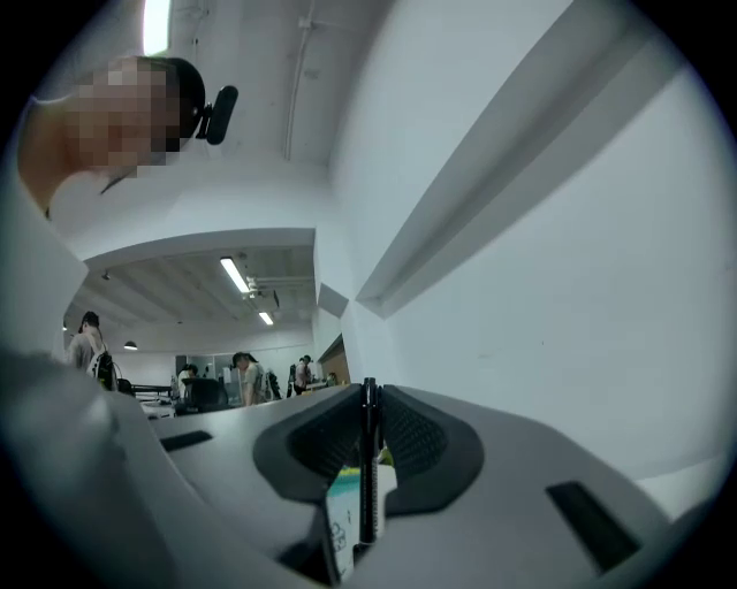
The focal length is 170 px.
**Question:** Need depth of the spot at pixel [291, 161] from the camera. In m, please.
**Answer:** It's roughly 1.56m from the lens.

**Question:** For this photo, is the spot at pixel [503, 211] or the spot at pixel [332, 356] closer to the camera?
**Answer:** That would be the spot at pixel [503, 211].

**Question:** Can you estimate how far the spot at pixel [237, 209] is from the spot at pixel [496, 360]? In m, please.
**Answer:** Around 1.86m, point to point.

